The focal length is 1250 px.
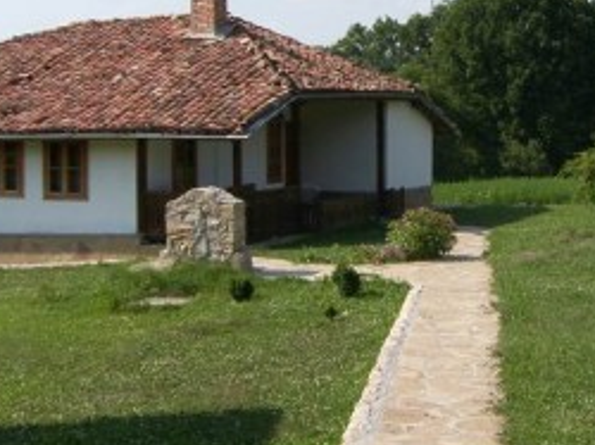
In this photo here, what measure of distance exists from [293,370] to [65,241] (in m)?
13.0

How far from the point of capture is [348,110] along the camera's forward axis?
27.1 metres

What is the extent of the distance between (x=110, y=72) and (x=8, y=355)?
13379 mm

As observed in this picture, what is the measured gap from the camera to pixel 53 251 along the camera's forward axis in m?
23.0

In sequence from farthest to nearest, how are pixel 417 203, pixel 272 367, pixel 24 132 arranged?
pixel 417 203 → pixel 24 132 → pixel 272 367

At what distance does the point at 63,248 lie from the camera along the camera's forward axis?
75.1 ft

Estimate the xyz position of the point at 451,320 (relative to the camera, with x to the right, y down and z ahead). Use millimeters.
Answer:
(1564, 997, 12805)

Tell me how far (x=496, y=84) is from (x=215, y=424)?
4458cm

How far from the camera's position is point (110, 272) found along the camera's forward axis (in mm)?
17936

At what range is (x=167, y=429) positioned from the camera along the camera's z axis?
8.56 m

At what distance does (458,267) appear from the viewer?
17829 millimetres

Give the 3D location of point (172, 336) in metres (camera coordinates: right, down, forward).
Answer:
(-1.21, 1.12, 12.78)

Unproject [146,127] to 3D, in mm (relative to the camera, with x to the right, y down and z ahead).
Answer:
(-2523, -1617, 21598)

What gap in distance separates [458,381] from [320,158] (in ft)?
59.0

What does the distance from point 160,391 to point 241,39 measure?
1656 cm

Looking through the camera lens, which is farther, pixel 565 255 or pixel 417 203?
pixel 417 203

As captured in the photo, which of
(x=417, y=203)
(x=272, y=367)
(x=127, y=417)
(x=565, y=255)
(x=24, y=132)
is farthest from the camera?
(x=417, y=203)

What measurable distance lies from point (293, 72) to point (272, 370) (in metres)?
14.4

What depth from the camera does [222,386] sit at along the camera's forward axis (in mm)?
9989

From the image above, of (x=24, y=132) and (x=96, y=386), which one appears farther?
(x=24, y=132)

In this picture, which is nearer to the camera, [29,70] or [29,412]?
[29,412]

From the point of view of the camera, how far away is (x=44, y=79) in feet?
81.9

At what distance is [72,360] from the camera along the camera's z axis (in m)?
11.7
